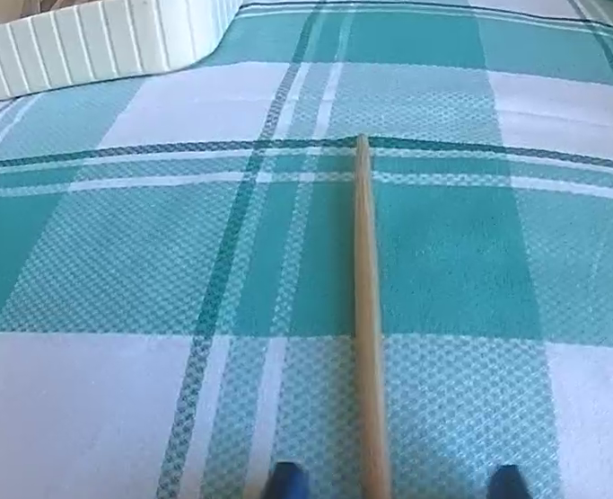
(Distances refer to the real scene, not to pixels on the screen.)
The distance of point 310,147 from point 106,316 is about 10.3 cm.
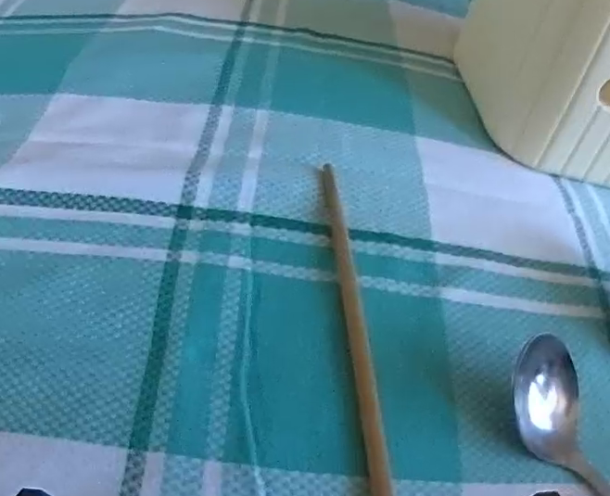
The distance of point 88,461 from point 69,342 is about 4.1 cm.
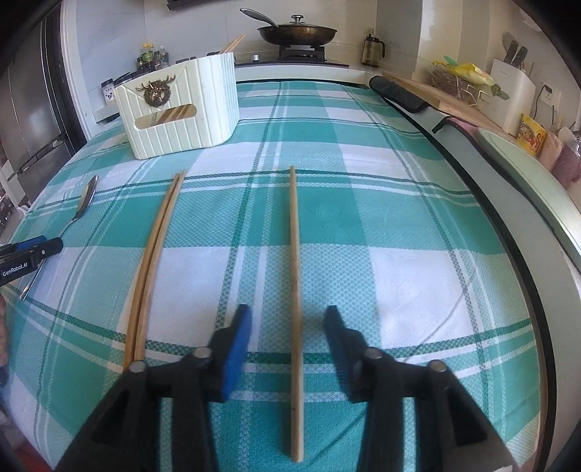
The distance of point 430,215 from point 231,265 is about 18.2 cm.
